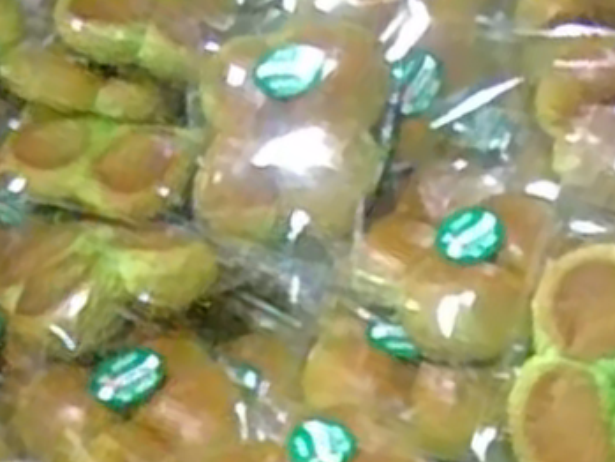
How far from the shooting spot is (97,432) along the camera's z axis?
2.195 ft

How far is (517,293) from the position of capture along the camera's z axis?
675mm

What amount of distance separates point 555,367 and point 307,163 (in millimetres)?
162

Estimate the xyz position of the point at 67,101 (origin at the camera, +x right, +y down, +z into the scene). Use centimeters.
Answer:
(-14.0, -7.6, 76.4)

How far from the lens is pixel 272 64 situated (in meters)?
0.71

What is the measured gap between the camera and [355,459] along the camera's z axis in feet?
1.96

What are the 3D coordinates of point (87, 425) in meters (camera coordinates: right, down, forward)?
(-0.111, 0.098, 0.670)

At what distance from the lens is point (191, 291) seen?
27.07 inches

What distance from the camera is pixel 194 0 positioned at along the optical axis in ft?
2.54

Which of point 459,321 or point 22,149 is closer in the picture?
point 459,321

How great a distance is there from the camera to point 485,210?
2.275 ft

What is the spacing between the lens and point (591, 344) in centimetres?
65.0

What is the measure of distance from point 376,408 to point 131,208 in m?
0.18

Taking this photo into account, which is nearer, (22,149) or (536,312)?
(536,312)

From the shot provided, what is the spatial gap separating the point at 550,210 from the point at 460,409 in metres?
0.12

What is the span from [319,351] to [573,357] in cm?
13.5

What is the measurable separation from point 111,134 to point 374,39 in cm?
16.0

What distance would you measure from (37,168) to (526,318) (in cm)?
28.5

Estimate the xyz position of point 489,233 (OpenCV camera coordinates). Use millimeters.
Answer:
(93, 1, 680)

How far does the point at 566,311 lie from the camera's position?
653mm
